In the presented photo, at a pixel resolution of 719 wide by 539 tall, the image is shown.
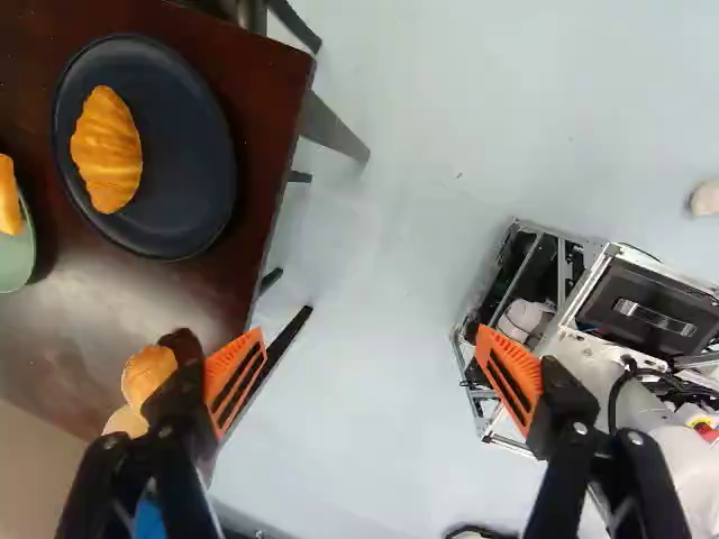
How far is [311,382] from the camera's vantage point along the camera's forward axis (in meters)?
1.299

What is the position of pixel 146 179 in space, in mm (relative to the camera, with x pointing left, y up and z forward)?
(285, 128, 337)

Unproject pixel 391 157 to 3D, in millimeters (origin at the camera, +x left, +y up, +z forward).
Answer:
(-76, 436, 960)

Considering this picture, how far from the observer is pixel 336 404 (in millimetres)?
1328

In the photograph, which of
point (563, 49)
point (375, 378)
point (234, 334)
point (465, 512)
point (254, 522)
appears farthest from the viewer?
point (254, 522)

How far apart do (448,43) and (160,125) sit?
0.921m

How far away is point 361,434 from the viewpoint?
53.93 inches

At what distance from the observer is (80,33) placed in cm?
29.4

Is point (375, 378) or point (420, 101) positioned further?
point (375, 378)

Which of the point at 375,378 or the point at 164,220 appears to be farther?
the point at 375,378

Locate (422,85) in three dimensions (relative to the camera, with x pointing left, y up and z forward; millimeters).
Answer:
(-174, 641, 885)

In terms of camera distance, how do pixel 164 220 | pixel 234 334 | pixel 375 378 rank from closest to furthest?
pixel 164 220 → pixel 234 334 → pixel 375 378

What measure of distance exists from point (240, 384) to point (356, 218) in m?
0.933

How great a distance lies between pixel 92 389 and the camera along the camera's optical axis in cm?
49.1

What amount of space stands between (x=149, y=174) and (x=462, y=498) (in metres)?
1.880

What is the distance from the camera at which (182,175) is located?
33.0cm

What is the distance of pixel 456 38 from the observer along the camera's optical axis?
32.93 inches

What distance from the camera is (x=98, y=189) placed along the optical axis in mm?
311

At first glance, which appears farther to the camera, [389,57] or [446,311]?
[446,311]

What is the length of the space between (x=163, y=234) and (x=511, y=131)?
102.5 cm

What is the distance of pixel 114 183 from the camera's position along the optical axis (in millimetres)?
313

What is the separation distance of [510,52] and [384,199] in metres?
0.594

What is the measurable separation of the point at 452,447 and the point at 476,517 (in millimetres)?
546
